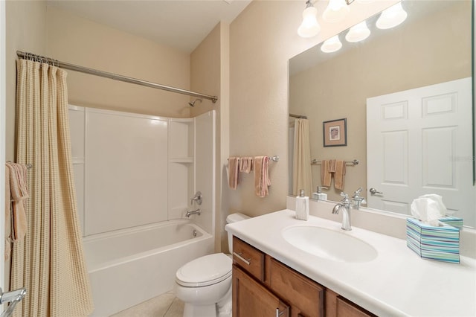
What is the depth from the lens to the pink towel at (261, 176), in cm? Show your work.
Edge pixels: (261, 156), (262, 197)
Actual size across the view ~ 34.2 cm
Size in pixels = sqrt((262 - 261)**2 + (197 - 156)**2) = 41 px
Focal length ~ 180 px
Distance from the camera = focal length * actual size / size in pixels = 180 * 34.2 / 41 = 150.1 cm
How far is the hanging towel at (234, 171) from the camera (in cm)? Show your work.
Edge pixels: (233, 157), (233, 188)
Actual size across the view ~ 31.3 cm
Size in pixels = 188 - 157 = 31 px
Distance from the camera = focal length * actual size / size in pixels = 180 * 31.3 / 31 = 181.7 cm
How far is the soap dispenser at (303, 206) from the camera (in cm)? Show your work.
Edge pixels: (302, 188), (302, 220)
Actual size across the view ~ 19.3 cm
Size in pixels = 220 - 188 = 32 px
Distance from the camera = focal length * actual size / size in pixels = 180 * 19.3 / 32 = 108.6 cm
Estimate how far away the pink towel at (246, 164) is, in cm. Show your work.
Edge pixels: (246, 156), (246, 173)
Actual size across the view ~ 15.1 cm
Size in pixels = 173 - 156 = 17 px
Distance from the camera = focal length * actual size / size in pixels = 180 * 15.1 / 17 = 159.9 cm
